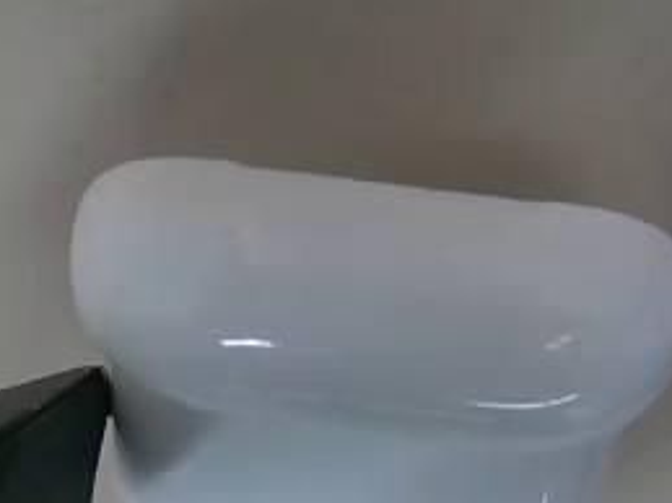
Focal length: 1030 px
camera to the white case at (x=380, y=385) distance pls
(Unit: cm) I'd estimate 8.3 centimetres.
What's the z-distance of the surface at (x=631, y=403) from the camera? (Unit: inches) 3.3 inches or so.
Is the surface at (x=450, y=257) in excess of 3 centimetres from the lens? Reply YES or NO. YES.
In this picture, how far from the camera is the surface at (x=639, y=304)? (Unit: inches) Approximately 3.2 inches.
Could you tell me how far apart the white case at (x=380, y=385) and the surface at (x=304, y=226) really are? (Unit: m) roughly 0.014 metres
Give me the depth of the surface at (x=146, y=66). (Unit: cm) That's 9.7 centimetres.
